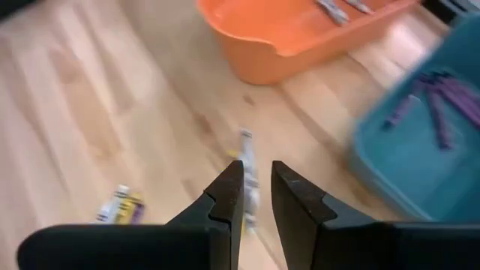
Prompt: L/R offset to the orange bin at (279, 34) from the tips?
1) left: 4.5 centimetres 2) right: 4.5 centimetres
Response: 2

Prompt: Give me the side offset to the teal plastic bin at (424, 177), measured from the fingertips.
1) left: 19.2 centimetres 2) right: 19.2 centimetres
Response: 2

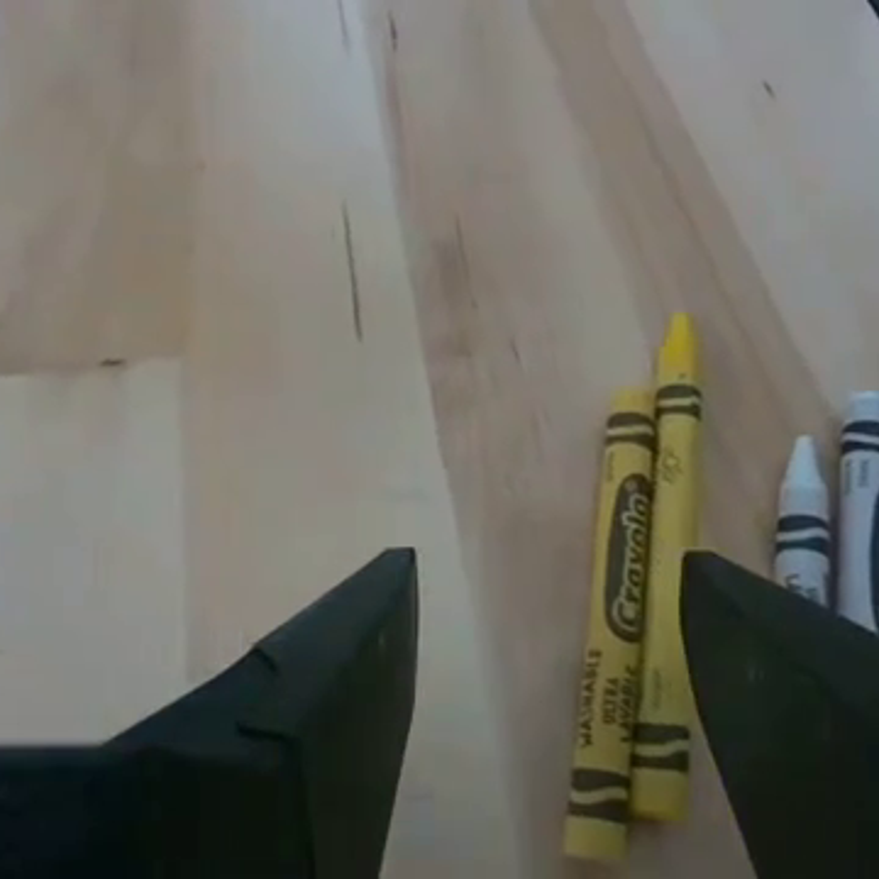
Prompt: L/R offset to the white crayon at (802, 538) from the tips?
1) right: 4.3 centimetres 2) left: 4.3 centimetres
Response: 1

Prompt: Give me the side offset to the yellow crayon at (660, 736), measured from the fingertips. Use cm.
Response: Right: 1.6 centimetres.

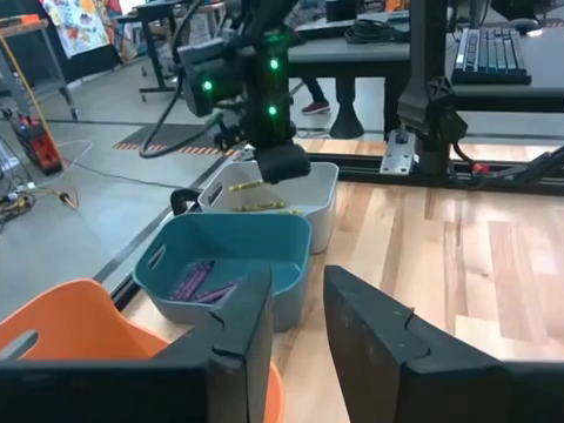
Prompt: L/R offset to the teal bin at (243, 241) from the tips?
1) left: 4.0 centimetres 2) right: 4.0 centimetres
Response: 1

